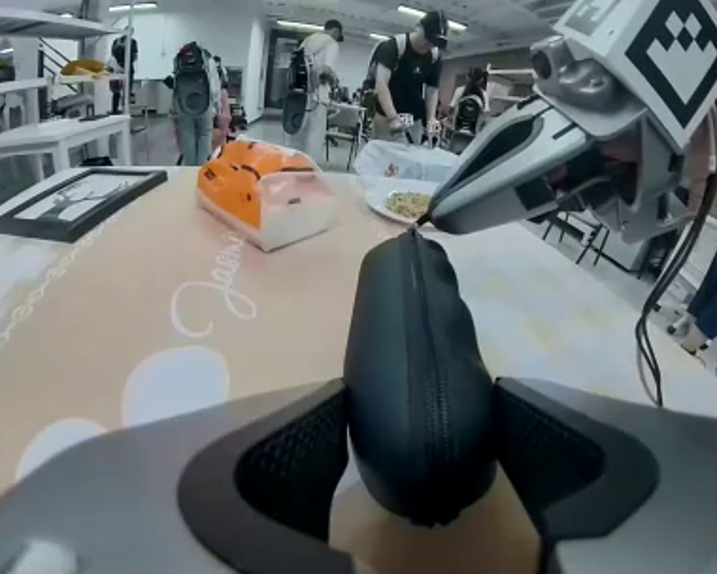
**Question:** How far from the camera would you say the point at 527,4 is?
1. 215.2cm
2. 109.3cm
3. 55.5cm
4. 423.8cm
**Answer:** 1.

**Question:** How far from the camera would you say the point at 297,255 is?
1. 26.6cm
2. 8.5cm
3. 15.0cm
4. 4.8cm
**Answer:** 1.

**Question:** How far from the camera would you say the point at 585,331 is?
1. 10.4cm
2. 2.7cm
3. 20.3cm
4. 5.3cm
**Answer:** 3.

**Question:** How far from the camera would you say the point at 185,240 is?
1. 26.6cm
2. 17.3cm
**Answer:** 1.

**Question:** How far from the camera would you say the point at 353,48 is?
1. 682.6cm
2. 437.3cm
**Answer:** 2.

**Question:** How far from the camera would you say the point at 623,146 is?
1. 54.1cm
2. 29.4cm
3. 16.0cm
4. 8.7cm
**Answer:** 4.

